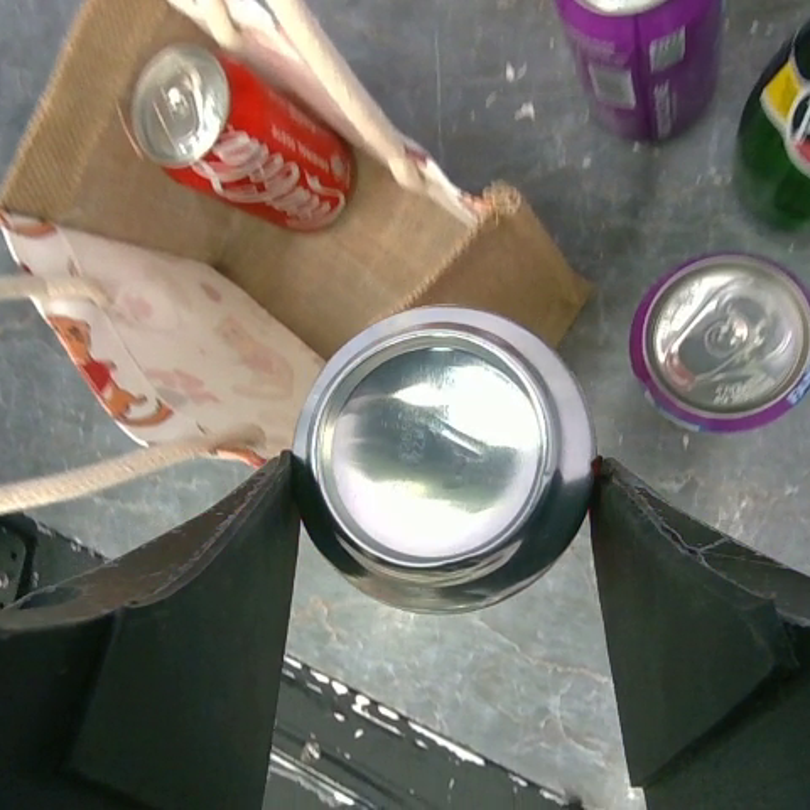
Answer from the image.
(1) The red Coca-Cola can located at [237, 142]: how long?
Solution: 12.0 centimeters
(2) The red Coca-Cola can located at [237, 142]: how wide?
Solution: 5.8 centimeters
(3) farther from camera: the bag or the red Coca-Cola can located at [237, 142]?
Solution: the bag
